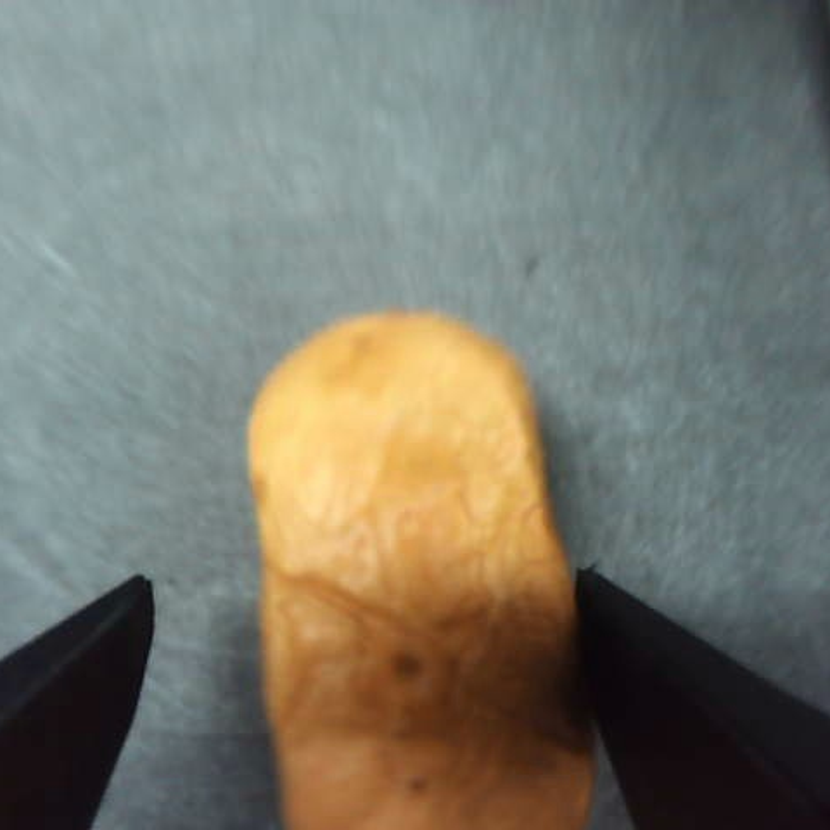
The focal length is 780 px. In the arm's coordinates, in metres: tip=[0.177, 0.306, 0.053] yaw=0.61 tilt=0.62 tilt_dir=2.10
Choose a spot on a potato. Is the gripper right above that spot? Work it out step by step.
Potato: at (410, 590)
Going straight down, the gripper lands at: (369, 599)
Offset right in the image: about 0.003 m
Offset up in the image: about 0.000 m
Image right, in the arm's axes = (cos(yaw), sin(yaw)) = (cos(0.61), sin(0.61)) = (0.820, 0.573)
Image up, in the arm's axes = (-sin(yaw), cos(yaw)) = (-0.573, 0.820)
Move = offset right * image right + offset up * image up = 0.003 * (0.820, 0.573) + 0.000 * (-0.573, 0.820) = (0.002, 0.002) m
Goal = tip + move = (0.177, 0.306) + (0.002, 0.002) = (0.179, 0.308) m
Distance to move = sqrt(0.002^2 + 0.002^2) = 0.003 m
Lined up (within 0.02 m)? 0.003 < 0.02, so yes
